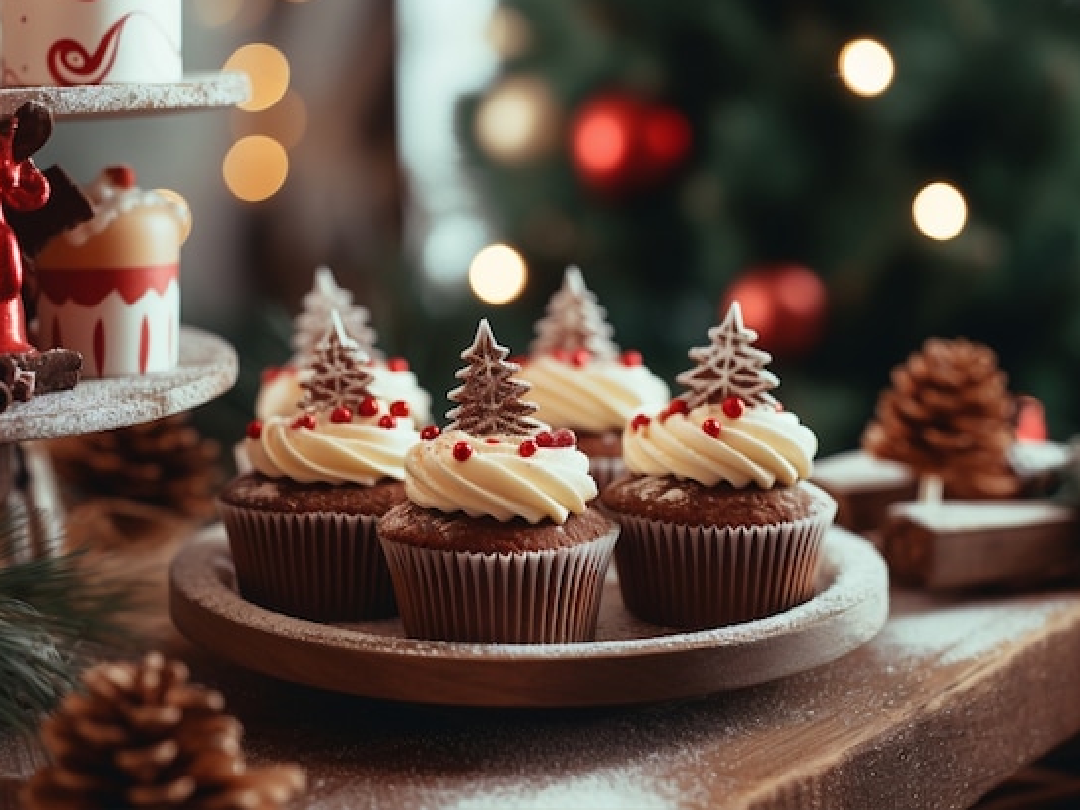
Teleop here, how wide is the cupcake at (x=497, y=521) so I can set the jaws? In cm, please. 7.2
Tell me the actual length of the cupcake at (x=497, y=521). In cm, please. 10.2
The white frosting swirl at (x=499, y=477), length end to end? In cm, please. 6.0
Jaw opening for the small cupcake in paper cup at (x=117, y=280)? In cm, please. 4.8
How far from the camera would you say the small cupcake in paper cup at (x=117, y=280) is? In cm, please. 81.7
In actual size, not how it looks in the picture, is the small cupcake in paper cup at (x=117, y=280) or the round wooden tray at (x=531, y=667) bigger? round wooden tray
